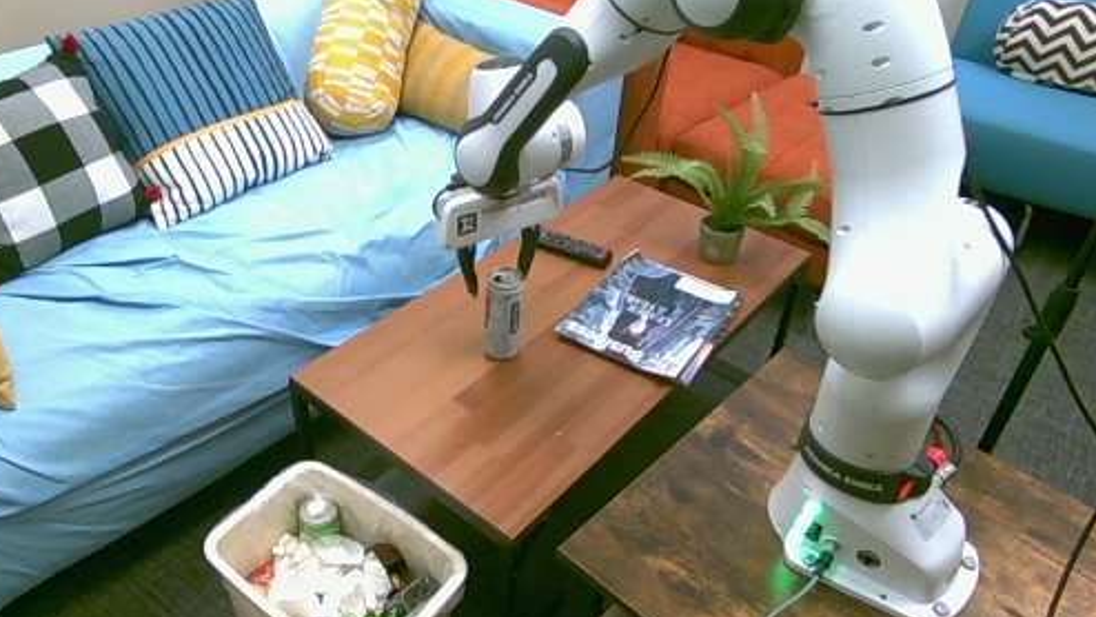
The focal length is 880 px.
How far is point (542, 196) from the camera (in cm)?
127.6
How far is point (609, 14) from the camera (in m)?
0.899
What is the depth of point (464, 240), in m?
1.238
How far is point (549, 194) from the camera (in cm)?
127.7
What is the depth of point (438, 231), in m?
1.230
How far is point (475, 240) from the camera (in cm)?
124.9
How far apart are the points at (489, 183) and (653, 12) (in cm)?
28.3
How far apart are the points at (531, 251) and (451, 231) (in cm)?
15.9
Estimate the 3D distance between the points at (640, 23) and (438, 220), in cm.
43.5
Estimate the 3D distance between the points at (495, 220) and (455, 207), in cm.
7.4
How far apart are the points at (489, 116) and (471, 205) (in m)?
0.210
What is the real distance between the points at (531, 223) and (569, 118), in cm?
22.4
